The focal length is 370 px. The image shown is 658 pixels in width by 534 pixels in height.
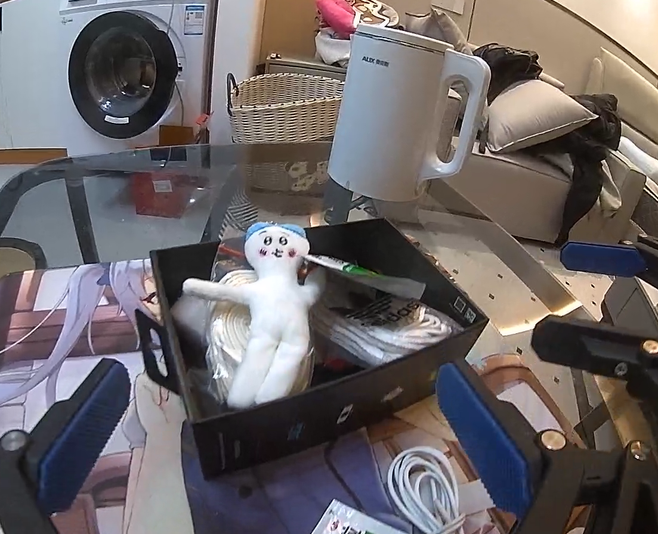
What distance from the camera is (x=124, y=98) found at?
111.0 centimetres

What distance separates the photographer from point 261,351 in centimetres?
16.5

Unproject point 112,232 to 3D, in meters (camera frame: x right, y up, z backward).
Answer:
(-0.240, 0.037, -0.357)

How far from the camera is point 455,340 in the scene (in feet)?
0.648

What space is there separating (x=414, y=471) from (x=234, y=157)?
49.1 cm

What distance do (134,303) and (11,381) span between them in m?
0.120

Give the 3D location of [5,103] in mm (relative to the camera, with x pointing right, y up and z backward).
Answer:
(-1449, 746, -1047)

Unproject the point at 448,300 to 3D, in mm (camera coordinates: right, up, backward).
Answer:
(80, -22, -235)

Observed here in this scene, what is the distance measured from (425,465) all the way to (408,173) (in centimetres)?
36.8

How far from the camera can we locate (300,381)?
0.164 meters

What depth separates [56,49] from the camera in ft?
3.105

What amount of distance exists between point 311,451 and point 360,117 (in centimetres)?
38.9

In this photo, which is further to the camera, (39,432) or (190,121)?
(190,121)

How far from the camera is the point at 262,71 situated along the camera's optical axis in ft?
4.592

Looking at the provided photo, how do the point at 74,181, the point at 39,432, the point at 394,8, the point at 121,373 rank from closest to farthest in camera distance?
1. the point at 39,432
2. the point at 121,373
3. the point at 74,181
4. the point at 394,8

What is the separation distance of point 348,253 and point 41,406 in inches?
9.64

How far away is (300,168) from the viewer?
53.9 cm

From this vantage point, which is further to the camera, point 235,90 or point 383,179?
point 235,90

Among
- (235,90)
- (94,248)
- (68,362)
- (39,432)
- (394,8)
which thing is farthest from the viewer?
(394,8)

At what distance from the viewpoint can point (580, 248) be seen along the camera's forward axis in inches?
7.47

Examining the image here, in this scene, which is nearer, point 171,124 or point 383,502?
point 383,502

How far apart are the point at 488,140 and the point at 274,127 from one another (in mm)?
784

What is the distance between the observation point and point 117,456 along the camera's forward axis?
16.5cm
